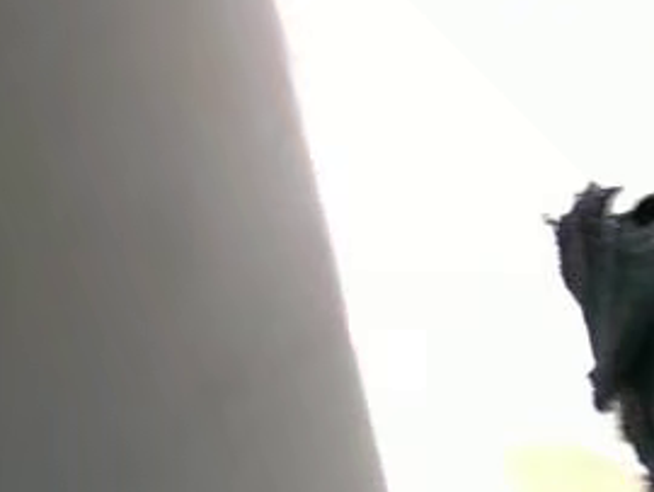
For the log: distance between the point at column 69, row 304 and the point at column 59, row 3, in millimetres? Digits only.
19
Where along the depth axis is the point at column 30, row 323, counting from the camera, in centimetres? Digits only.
6.2
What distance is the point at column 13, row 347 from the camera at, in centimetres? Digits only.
6.2
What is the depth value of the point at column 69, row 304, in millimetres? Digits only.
63
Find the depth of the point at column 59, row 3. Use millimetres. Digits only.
58
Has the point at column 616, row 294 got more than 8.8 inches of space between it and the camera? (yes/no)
No
